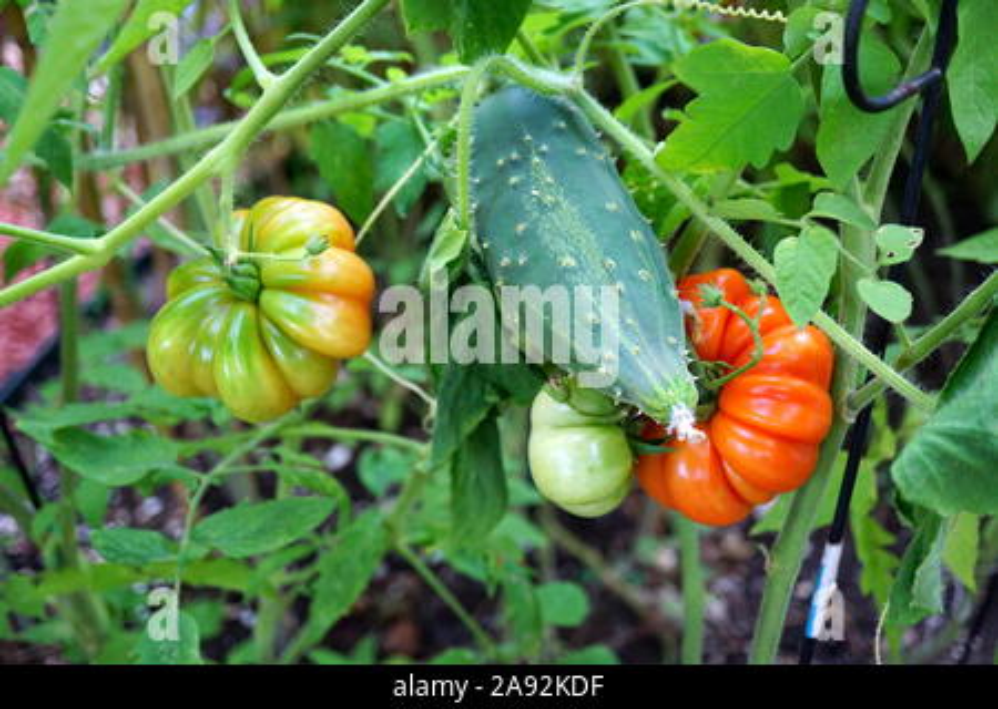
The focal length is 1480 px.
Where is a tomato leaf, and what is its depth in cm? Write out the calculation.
Location: (732, 109)
Edges: (679, 169), (779, 54)
Size in the image = sqrt((779 - 679)**2 + (169 - 54)**2) = 152 px
Real size ~ 4.9 cm
Distance = focal length * real size / size in the image = 1480 * 4.9 / 152 = 47.7 cm
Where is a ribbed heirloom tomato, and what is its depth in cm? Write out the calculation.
Location: (746, 408)
Edges: (715, 523), (777, 298)
Size in the image = sqrt((777 - 715)**2 + (523 - 298)**2) = 233 px
Real size ~ 8.3 cm
Distance = focal length * real size / size in the image = 1480 * 8.3 / 233 = 52.7 cm
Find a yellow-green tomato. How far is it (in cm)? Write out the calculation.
Location: (267, 313)
Edges: (174, 393), (351, 238)
Size in the image = sqrt((351 - 174)**2 + (393 - 238)**2) = 235 px
Real size ~ 8.7 cm
Distance = focal length * real size / size in the image = 1480 * 8.7 / 235 = 54.8 cm
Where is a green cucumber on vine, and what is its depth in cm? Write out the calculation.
Location: (577, 242)
Edges: (493, 96), (688, 428)
Size in the image = sqrt((688 - 493)**2 + (428 - 96)**2) = 385 px
Real size ~ 12.8 cm
Distance = focal length * real size / size in the image = 1480 * 12.8 / 385 = 49.2 cm
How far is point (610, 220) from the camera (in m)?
0.493
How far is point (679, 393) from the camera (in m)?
0.464
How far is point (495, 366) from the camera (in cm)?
53.6
